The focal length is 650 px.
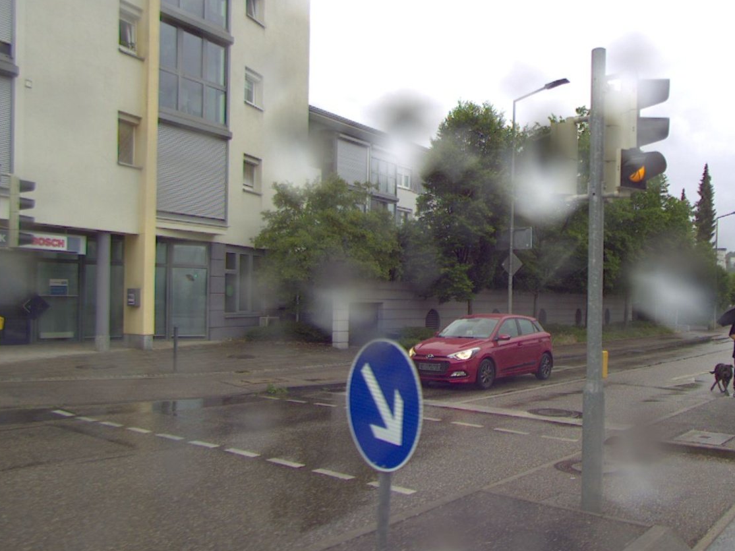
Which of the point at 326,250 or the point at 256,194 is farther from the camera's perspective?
the point at 256,194

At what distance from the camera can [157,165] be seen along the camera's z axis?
60.0ft

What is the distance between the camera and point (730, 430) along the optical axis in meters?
7.24

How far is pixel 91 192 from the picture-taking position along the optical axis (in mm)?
16634

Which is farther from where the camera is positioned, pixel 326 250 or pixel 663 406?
pixel 326 250

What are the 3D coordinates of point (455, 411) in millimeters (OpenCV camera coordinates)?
(1733, 2534, 12403)

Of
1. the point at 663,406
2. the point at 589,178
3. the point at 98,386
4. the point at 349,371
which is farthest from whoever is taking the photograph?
the point at 98,386

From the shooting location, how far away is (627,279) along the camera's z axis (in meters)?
35.3

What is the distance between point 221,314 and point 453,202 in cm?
809

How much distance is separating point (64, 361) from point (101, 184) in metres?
4.48

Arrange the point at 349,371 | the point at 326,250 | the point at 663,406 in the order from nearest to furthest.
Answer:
the point at 349,371, the point at 663,406, the point at 326,250

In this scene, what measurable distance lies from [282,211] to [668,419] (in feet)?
51.6

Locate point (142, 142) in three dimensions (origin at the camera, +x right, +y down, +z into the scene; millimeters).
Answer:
(-5749, -3293, 17710)

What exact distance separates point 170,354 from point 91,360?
216cm

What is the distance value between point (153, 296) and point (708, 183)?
6512cm

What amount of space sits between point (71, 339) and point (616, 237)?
22613 mm

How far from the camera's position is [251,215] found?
22101mm

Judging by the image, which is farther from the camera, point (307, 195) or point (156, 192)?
point (307, 195)

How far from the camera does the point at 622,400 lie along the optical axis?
423 inches

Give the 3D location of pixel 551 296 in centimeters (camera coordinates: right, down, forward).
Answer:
(966, 106, 3309)

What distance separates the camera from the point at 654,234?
36.2 m

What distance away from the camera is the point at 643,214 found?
2977 cm

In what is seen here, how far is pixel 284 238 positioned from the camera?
19816mm
